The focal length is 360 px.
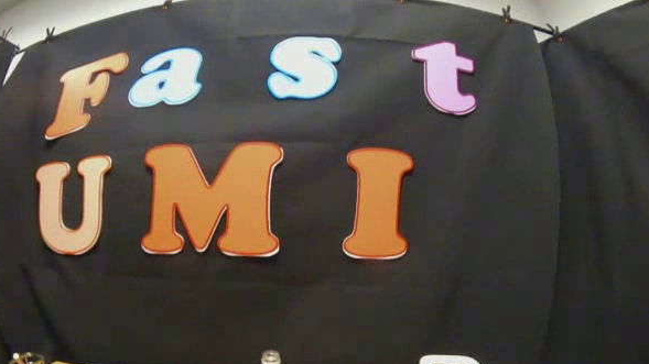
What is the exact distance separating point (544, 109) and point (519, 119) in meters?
0.115

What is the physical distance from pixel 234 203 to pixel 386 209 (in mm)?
367

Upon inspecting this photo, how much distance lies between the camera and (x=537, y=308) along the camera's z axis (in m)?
0.755

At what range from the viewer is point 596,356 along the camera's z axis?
1.834 ft

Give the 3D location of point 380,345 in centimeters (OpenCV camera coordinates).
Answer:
(14.1, 45.9, 78.0)

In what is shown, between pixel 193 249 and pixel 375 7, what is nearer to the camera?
pixel 193 249

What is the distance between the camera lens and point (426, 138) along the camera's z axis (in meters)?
0.889

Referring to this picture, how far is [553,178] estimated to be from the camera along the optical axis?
2.786 feet

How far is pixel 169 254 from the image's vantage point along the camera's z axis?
0.795 meters

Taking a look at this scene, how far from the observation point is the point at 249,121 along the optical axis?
0.870 meters

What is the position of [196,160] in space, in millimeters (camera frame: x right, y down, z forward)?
(-315, -76, 844)

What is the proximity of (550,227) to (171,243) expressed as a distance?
989 millimetres

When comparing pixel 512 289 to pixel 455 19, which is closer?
pixel 512 289

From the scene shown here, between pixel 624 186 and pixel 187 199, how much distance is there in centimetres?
108.1

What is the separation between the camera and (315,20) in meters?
0.954

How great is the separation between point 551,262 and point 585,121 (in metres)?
0.474

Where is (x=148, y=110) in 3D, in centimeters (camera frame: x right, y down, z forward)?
(-47.9, -25.5, 88.2)

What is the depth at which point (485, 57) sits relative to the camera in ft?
3.108

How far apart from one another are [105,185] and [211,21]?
2.049ft

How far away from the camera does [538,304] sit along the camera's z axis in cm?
75.8
